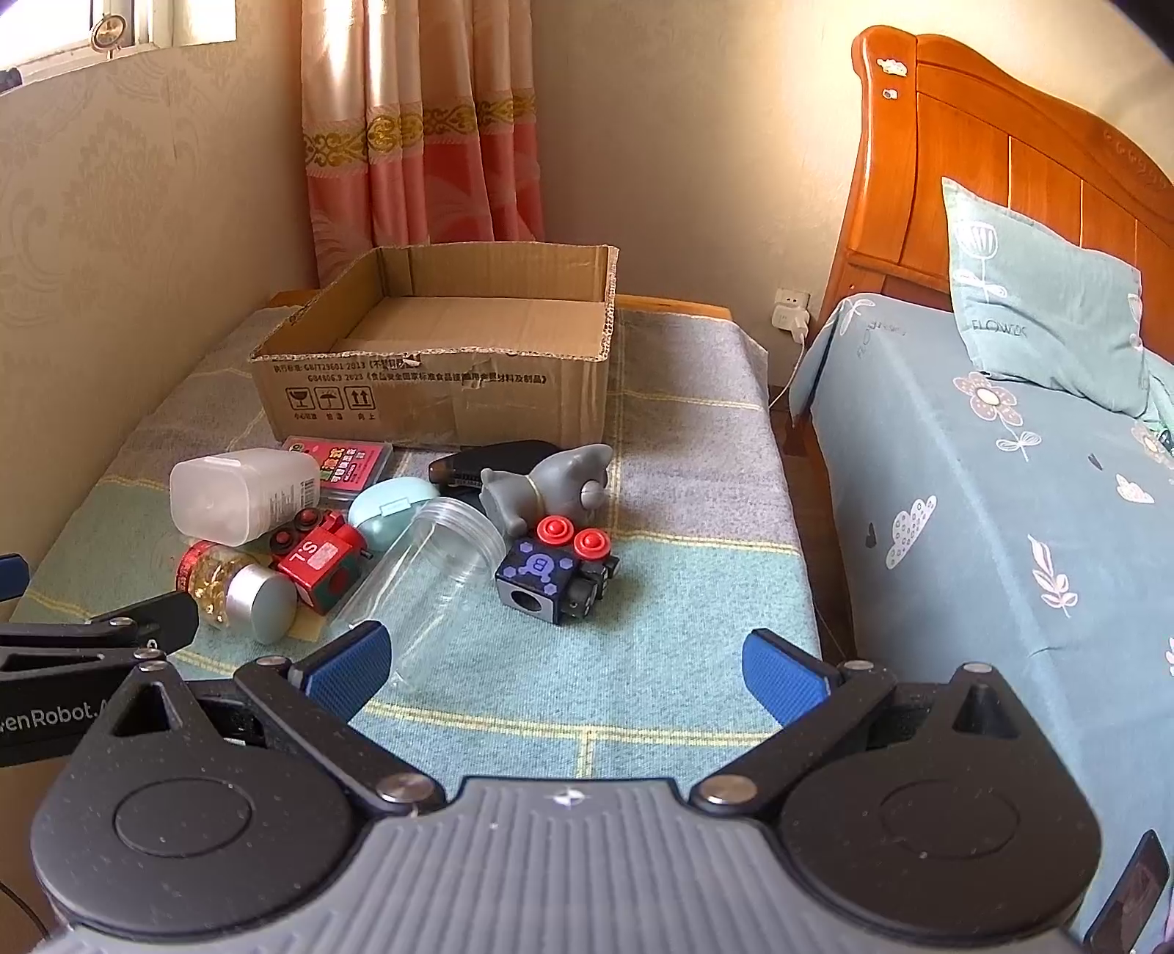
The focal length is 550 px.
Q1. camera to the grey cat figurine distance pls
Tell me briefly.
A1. Looks like 11.7 inches.

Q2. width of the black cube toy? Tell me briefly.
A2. 2.1 inches wide.

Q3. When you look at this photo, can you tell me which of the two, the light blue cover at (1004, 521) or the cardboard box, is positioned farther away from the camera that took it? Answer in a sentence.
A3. The light blue cover is the farther one.

